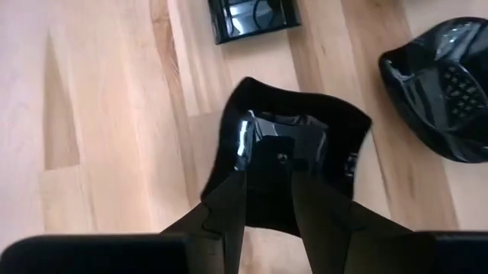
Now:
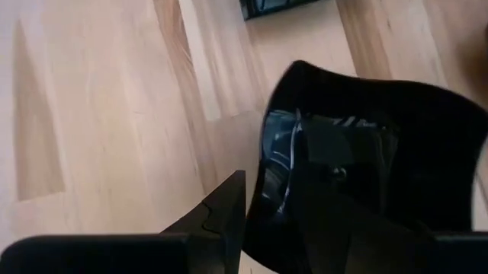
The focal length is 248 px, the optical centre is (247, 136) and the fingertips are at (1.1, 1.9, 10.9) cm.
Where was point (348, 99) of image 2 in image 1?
[283, 105]
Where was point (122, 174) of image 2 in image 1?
[124, 153]
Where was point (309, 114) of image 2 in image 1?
[261, 114]
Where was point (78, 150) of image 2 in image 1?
[91, 133]
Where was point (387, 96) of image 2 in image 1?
[308, 102]
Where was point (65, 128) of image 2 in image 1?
[82, 116]
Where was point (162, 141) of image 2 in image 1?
[154, 129]
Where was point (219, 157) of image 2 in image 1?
[196, 143]
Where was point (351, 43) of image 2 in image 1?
[295, 62]
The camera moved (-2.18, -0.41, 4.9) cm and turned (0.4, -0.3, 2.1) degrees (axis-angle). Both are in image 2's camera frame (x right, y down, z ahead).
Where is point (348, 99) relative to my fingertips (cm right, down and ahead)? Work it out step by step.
In image 1: (283, 105)
Lens distortion: small
Corrected for the turn = (283, 105) rotated by (-0.4, 0.3, -2.1) degrees = (283, 105)
Shift in x = 283 − 348 = -65 px
Pixels from centre = 283 − 247 = 36 px
Depth = (focal length × move right − pixels from centre × move ahead) / shift = (248 × (-2.18) − 36 × 4.9) / (-65) = (-540.64 − 176.4) / (-65) = -717.04 / (-65) = 11.0 cm
Right of the camera = (x − centre x) × depth / focal length = (348 − 247) × 11.0 / 248 = 4.5 cm
Down from the camera = (y − centre y) × depth / focal length = (99 − 136) × 11.0 / 248 = -1.6 cm
From the fingertips = (right, down, depth) − fingertips = (4.5, -1.6, 11.0) − (1.1, 1.9, 10.9) = (3.4, -3.5, 0.1) cm
Would the fingertips close on that exact spot? no
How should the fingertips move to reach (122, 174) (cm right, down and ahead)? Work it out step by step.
In image 1: (124, 153)
Lens distortion: small
Corrected for the turn = (124, 153) rotated by (-0.4, 0.3, -2.1) degrees = (126, 159)
Shift in y = 159 − 174 = -15 px
Pixels from centre = 159 − 136 = 23 px
Depth = (focal length × move down − pixels from centre × move ahead) / shift = (248 × (-0.41) − 23 × 4.9) / (-15) = (-101.68 − 112.7) / (-15) = -214.38 / (-15) = 14.3 cm
Right of the camera = (x − centre x) × depth / focal length = (122 − 247) × 14.3 / 248 = -7.2 cm
Down from the camera = (y − centre y) × depth / focal length = (174 − 136) × 14.3 / 248 = 2.2 cm
From the fingertips = (right, down, depth) − fingertips = (-7.2, 2.2, 14.3) − (1.1, 1.9, 10.9) = (-8.3, 0.3, 3.4) cm
Would the fingertips close on that exact spot? no
